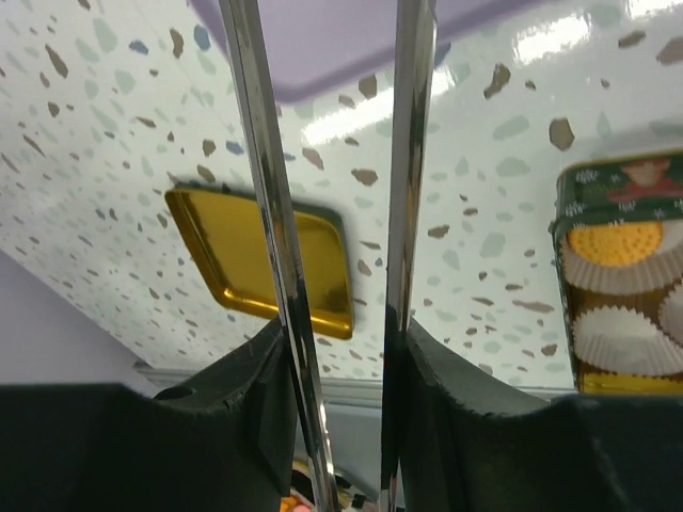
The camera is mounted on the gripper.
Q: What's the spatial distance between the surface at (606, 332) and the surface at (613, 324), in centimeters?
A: About 1.0 centimeters
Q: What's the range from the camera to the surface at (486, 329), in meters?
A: About 0.380 meters
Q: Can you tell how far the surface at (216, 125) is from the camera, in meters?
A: About 0.317 meters
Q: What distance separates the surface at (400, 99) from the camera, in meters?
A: About 0.069 meters
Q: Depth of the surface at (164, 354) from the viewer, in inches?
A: About 29.9 inches
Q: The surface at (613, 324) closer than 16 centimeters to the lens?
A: Nope
